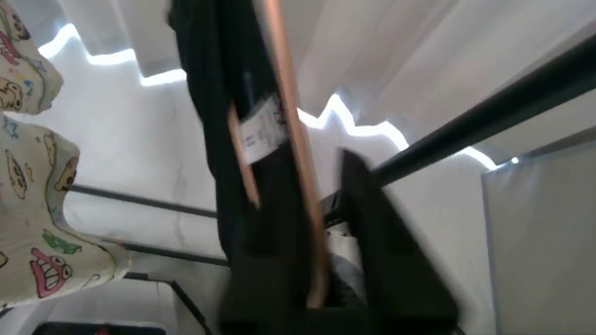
**Question:** depth check: the point at <132, 130> vs the point at <448, 241>, which is farther
**Answer:** the point at <448, 241>

**Question:** So how far is the point at <129, 98> from the point at <100, 34>?
**Answer:** 21.6 centimetres

**Question:** Quick check: how far is the point at <159, 101> from the point at <126, 185>?
**Answer:** 31.5 centimetres

**Question:** Guess how far the point at <100, 34> is from the lens.
**Answer:** 98.6 centimetres

**Question:** The point at <448, 241> to the point at <542, 16>, how far?
**Answer:** 87.5 centimetres

**Question:** What's the depth to the point at <126, 185>?
**Answer:** 101.6 centimetres

**Question:** What's the distance to the point at <129, 98> from the camera position?
**Answer:** 108.8 centimetres

